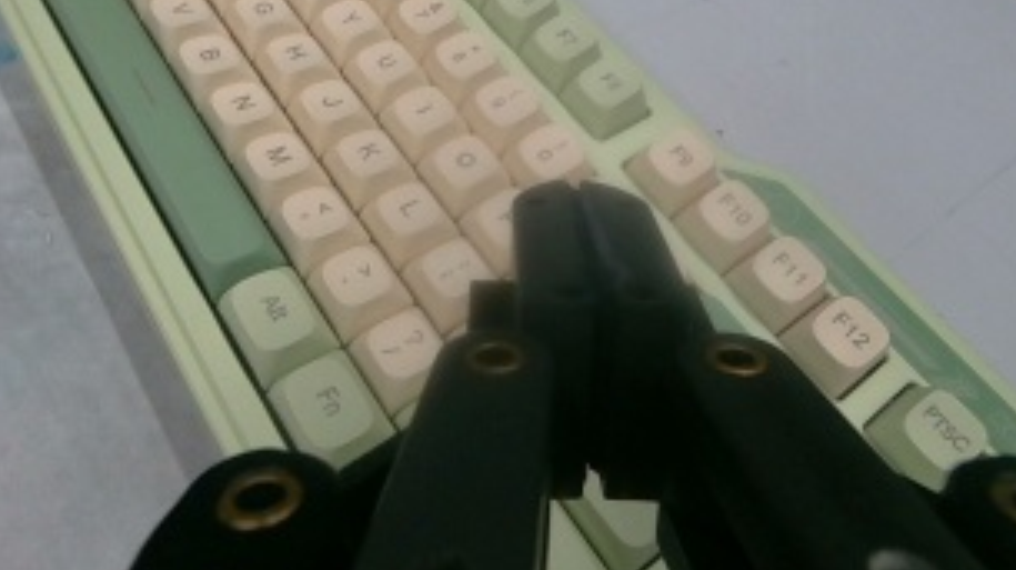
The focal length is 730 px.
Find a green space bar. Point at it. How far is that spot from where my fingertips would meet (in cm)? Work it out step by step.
Where the fingertips would meet: pixel (571, 265), depth ≈ 11.2 cm
Green space bar: pixel (228, 248), depth ≈ 15.7 cm
Ahead = object depth - fingertip depth = 15.7 - 11.2 = 4.5 cm
Right of the fingertips ≈ -7.1 cm
Down from the fingertips ≈ -0.1 cm
Straight-line distance = sqrt(ahead^2 + right^2 + down^2) = sqrt(4.5^2 + (-7.1)^2 + (-0.1)^2) = 8.4 cm
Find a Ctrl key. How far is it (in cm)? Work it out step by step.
Pixel: (338, 425)
Edges: (292, 437), (364, 389)
Span in pixels = sqrt((364 - 292)^2 + (437 - 389)^2) = 87 px
Real span ≈ 1.6 cm
Depth = focal length * real span / span in pixels = 730 * 1.6 / 87 = 13.4 cm
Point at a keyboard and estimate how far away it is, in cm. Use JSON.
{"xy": [321, 68], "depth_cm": 18.9}
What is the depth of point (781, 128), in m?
0.253
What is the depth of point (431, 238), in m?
0.166
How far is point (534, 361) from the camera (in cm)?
7.1
